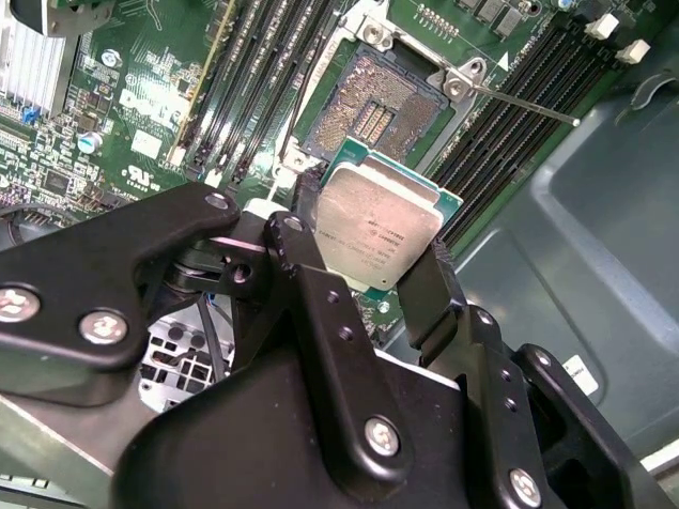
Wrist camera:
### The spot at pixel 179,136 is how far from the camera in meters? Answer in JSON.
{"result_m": 0.199}

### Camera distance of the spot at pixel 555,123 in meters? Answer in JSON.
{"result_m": 0.209}

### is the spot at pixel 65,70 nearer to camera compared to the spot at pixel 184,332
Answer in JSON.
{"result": true}

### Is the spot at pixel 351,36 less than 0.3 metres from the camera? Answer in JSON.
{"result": true}

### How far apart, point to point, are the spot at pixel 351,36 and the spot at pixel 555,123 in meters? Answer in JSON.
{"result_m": 0.109}

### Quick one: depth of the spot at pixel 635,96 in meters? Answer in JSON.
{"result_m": 0.190}

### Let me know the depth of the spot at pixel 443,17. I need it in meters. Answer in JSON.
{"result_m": 0.186}

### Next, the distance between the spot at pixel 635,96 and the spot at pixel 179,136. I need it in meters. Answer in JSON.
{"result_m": 0.212}

